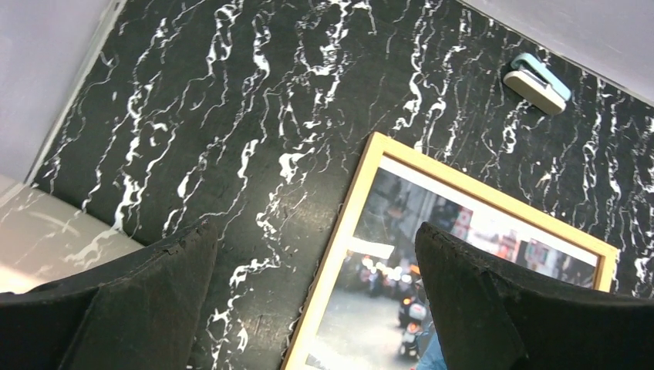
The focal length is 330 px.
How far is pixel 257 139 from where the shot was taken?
424 mm

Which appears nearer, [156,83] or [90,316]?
[90,316]

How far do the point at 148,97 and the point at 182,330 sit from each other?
1.195ft

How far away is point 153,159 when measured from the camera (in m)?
0.393

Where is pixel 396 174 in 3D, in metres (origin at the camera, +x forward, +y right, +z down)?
(0.458, 0.103, -0.019)

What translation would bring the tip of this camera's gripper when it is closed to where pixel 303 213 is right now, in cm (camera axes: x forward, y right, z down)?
(27.8, -2.0, 1.4)

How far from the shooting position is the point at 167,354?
0.103 metres

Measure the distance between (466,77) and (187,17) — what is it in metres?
0.406

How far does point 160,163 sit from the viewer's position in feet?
1.295

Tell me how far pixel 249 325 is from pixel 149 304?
336 millimetres

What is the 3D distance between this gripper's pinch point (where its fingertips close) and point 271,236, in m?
0.276

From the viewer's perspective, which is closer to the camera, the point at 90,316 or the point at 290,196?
the point at 90,316

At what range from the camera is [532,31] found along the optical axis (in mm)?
540

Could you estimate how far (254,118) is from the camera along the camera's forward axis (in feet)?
1.399

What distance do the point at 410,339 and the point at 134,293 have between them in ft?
1.394

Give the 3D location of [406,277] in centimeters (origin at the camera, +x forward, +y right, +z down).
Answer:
(44.7, 11.5, 12.0)

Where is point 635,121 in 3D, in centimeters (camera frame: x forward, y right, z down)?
(58.1, 55.5, -11.8)

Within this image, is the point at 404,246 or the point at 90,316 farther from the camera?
the point at 404,246

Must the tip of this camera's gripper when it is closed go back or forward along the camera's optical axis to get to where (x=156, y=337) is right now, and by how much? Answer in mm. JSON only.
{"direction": "back", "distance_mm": 54}

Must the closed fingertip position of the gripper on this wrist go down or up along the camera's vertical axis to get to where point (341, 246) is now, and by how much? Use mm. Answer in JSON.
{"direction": "down", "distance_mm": 56}

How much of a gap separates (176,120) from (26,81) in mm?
146

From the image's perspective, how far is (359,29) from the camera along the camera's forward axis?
47.5 centimetres

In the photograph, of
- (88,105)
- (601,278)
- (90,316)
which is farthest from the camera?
(601,278)

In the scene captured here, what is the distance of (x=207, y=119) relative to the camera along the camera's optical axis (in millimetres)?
413

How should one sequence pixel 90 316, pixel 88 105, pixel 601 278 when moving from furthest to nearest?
pixel 601 278 → pixel 88 105 → pixel 90 316

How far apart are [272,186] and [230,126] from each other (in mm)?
93

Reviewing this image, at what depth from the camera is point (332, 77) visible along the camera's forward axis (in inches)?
18.00
